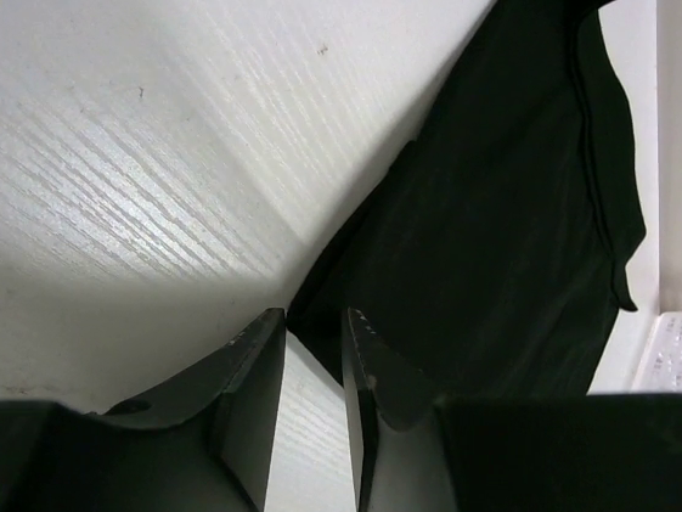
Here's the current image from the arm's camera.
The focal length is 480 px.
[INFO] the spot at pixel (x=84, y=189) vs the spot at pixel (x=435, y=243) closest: the spot at pixel (x=84, y=189)
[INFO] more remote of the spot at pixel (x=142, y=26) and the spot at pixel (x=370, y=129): the spot at pixel (x=370, y=129)
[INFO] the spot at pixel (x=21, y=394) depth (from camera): 101 millimetres
